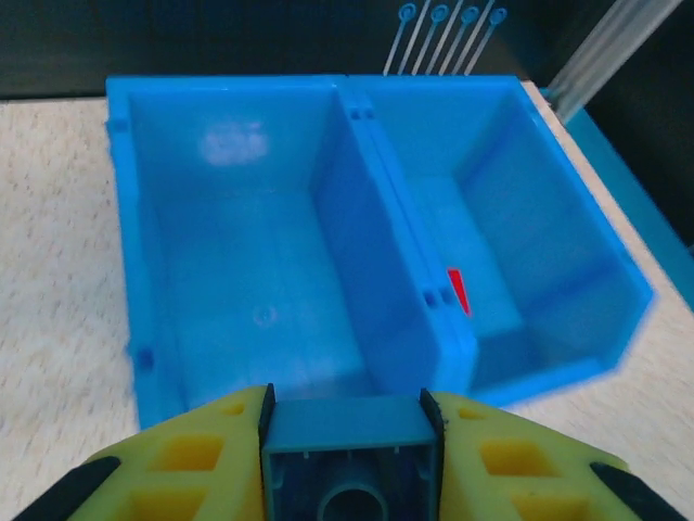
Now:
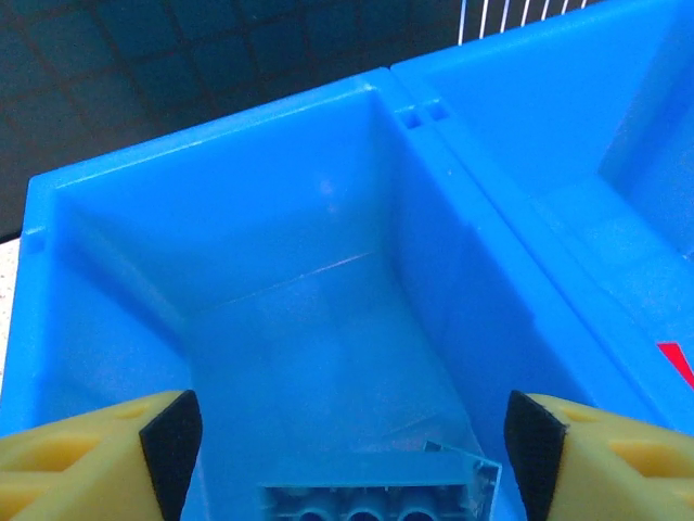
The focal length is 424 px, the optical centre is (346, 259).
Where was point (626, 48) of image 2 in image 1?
[477, 105]
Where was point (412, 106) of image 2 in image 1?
[356, 106]
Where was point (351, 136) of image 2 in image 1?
[315, 110]
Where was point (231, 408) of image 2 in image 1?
[191, 266]
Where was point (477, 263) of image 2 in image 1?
[372, 201]
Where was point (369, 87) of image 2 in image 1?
[333, 85]
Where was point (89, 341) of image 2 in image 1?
[142, 193]
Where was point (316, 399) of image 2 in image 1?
[250, 271]
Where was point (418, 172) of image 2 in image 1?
[351, 145]
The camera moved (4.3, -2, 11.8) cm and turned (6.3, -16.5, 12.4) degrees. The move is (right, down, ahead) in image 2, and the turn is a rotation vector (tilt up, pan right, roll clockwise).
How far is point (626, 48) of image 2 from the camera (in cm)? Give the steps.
Match in image 1: (477, 105)
Lens distortion: small
With the camera's turn undone = (477, 105) rotated by (-6.3, 16.5, -12.4) degrees = (582, 99)
Shift in y = 99 − 48 = 51 px
Pixels from centre = 99 − 259 = -160 px
Depth = (focal length × move down − pixels from centre × move ahead) / shift = (424 × (-2) − (-160) × 11.8) / 51 = (-848 − (-1888)) / 51 = 1040 / 51 = 20.4 cm
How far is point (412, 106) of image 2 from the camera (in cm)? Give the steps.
Match in image 1: (356, 106)
Lens distortion: small
With the camera's turn undone = (356, 106) rotated by (-6.3, 16.5, -12.4) degrees = (450, 140)
Shift in x = 450 − 412 = 38 px
Pixels from centre = 450 − 346 = 104 px
Depth = (focal length × move right − pixels from centre × move ahead) / shift = (424 × 4.3 − 104 × 11.8) / 38 = (1823.2 − 1227.2) / 38 = 596 / 38 = 15.7 cm
